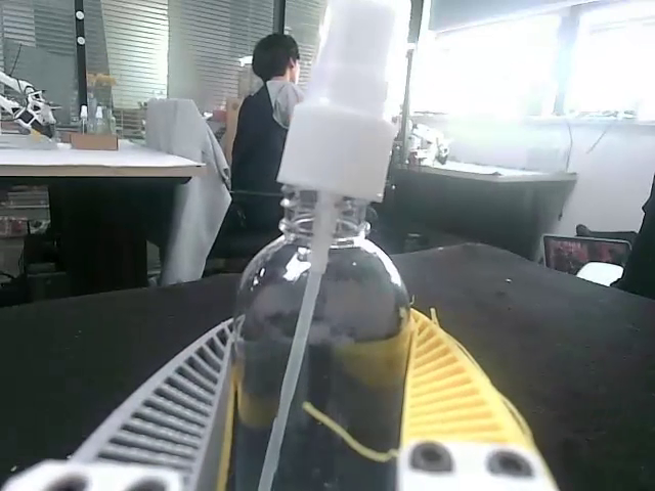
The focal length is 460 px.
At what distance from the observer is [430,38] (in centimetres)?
285.9

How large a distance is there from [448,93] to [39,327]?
108.83 inches

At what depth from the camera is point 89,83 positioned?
1975 millimetres

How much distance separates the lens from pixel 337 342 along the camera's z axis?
9.6 cm

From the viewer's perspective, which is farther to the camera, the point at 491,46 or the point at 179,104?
the point at 491,46

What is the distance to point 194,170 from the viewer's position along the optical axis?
1.078 m

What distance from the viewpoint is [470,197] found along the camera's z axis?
2.152 m

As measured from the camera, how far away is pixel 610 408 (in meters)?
0.231

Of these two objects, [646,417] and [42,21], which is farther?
[42,21]

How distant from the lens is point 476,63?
2565mm

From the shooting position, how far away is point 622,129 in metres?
1.929

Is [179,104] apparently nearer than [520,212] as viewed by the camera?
Yes

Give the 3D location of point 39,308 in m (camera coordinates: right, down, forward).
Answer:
(-0.174, 0.043, 0.295)

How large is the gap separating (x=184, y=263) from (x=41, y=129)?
1.635 ft

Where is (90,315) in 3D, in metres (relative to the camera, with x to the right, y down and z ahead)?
(-0.140, 0.047, 0.292)

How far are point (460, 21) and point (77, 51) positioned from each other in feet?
6.603

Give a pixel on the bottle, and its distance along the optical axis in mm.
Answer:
(317, 338), 96 mm

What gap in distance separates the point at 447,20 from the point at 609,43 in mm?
996
